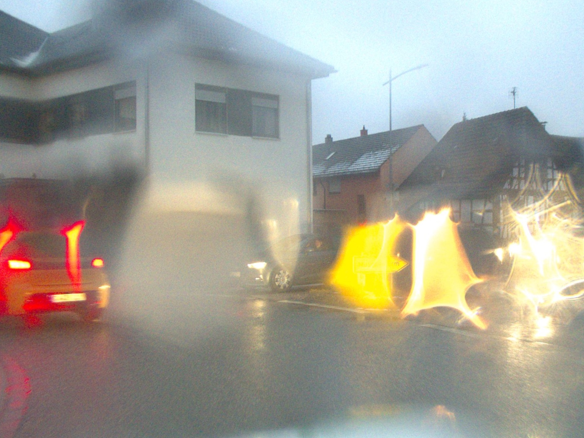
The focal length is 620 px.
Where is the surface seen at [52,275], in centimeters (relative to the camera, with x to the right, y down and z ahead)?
(-346, 78, 914)

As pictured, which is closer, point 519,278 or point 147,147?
point 519,278

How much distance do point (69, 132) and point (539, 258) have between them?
60.3 ft

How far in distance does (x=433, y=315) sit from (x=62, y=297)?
614 centimetres

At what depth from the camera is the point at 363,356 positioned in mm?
7296

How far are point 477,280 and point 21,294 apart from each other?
12749mm

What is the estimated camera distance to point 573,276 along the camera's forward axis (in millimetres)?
17632

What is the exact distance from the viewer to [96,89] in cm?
2385

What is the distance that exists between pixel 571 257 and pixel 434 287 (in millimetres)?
7867

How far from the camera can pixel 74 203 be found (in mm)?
24711

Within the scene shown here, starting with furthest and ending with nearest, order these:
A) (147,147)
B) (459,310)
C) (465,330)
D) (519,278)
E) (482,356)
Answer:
(147,147)
(519,278)
(459,310)
(465,330)
(482,356)

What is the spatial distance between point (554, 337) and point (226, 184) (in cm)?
1616

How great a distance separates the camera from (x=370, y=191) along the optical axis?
48.6 metres

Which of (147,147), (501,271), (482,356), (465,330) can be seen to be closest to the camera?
(482,356)

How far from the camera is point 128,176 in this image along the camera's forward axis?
73.9 feet

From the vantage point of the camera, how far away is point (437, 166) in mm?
42575

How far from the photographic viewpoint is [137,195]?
22.3 m

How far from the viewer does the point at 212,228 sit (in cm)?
2184

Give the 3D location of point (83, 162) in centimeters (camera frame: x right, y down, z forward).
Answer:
(-803, -207, 2429)

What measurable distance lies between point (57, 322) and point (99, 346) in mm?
1504

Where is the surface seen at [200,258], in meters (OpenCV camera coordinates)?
(-3.29, 1.37, 22.64)

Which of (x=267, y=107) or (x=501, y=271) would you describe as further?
(x=267, y=107)
